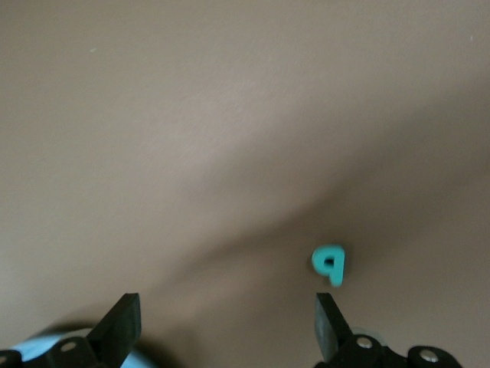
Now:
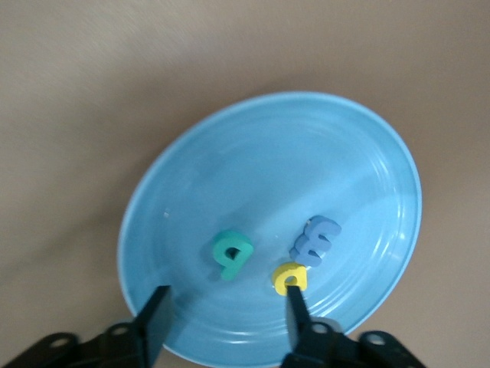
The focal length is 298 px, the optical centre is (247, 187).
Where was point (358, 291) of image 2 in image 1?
out of view
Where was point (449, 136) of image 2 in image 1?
[232, 343]
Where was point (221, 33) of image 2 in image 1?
[39, 286]
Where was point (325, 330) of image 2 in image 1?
on the gripper
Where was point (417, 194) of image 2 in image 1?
out of view
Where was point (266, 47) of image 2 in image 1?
[67, 291]
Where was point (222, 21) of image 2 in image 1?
[38, 280]
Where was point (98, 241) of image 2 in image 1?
out of view
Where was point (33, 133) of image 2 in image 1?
out of view
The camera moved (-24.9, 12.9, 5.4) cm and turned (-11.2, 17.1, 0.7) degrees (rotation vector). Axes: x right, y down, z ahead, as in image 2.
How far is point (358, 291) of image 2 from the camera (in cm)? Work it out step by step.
Match in image 1: out of view, so can't triangulate
Depth ≈ 23.1 cm
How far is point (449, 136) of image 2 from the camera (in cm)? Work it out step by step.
Match in image 1: (232, 343)
Lens distortion: small
Without the rotation = (232, 343) rotated by (11.2, -17.1, -0.7) degrees = (145, 282)
Disparity in x = 145 - 449 = -304 px
Pixels from centre = 145 - 247 = -102 px
Depth = (focal length * move right - pixels from centre * move ahead) / disparity = (298 * (-24.9) - (-102) * 5.4) / (-304) = (-7420.2 - (-550.8)) / (-304) = -6869.4 / (-304) = 22.6 cm
